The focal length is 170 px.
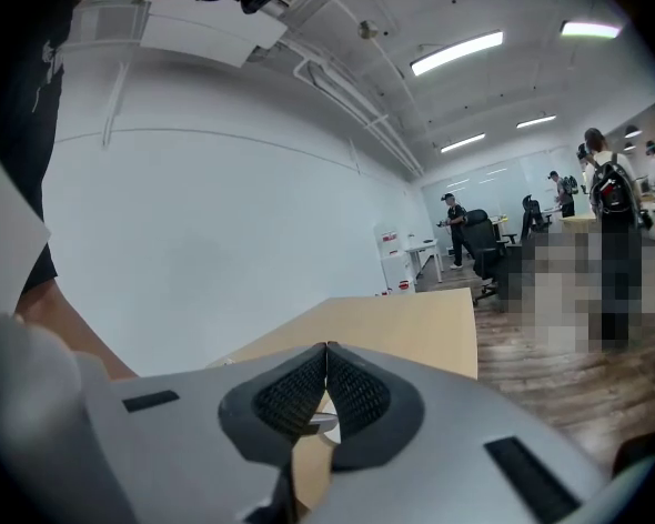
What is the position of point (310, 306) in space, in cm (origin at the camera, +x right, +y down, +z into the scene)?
(-12.4, 32.4, 118.3)

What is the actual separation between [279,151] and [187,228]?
0.914 meters

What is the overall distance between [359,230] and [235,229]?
4.315 ft

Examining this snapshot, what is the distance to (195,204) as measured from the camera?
28.20 inches

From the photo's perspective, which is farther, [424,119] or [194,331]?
[424,119]

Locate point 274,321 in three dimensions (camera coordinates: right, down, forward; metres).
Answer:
(-0.319, 0.360, 0.964)

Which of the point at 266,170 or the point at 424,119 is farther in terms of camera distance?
the point at 424,119

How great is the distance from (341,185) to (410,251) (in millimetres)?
1741

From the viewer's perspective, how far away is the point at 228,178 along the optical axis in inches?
33.66

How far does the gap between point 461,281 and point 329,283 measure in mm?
2440

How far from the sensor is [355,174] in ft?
6.646

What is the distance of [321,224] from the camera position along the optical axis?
4.575 feet

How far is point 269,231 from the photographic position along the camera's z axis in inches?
40.52

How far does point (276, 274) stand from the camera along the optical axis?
1027mm

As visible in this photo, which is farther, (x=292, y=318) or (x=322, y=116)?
(x=322, y=116)

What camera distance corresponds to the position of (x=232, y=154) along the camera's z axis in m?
0.882

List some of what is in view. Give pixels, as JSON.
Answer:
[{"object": "plate", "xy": [333, 435]}]

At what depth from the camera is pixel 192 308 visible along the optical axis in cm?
65.5
